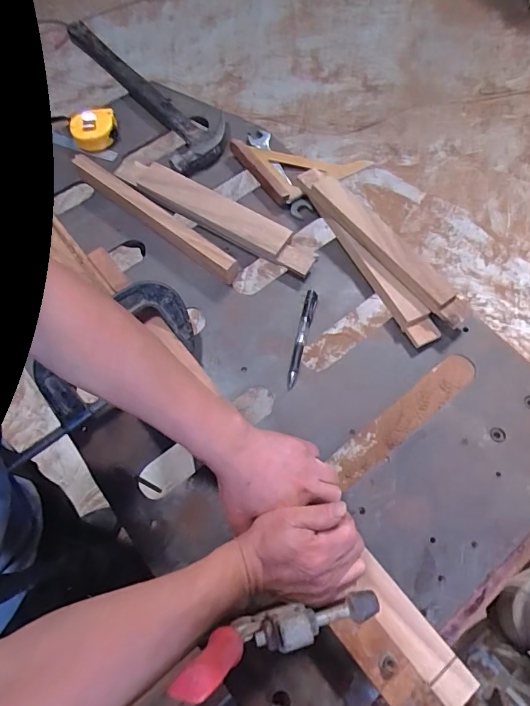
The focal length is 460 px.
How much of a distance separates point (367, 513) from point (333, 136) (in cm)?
161.4

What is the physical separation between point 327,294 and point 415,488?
271 millimetres

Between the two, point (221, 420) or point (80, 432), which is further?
point (80, 432)

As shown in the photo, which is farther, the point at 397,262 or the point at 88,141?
the point at 88,141

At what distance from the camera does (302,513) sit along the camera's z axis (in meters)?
0.416

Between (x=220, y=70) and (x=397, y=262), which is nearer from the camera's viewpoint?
(x=397, y=262)

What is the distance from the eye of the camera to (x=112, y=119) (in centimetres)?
71.8

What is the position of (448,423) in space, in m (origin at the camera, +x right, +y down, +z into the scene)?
(0.223, 0.086, 0.555)

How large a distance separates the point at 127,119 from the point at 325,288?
0.446 meters

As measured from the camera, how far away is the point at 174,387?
40.7 centimetres

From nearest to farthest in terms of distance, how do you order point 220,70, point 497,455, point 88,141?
point 497,455
point 88,141
point 220,70

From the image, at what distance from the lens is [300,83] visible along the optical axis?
1882 mm

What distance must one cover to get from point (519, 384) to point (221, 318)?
15.38 inches

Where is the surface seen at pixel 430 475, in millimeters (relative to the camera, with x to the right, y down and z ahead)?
(194, 144, 538)

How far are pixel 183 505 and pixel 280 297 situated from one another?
0.296 meters

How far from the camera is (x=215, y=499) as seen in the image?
527 mm

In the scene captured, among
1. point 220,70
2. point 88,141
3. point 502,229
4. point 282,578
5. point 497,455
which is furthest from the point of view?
point 220,70

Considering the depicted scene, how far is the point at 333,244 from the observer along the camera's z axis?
2.157 ft

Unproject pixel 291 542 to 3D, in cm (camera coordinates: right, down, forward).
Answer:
(2.3, 16.8, 40.5)

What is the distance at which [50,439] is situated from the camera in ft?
1.698

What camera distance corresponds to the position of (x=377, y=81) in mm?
1930

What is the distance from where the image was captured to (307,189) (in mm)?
652

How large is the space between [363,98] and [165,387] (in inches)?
72.93
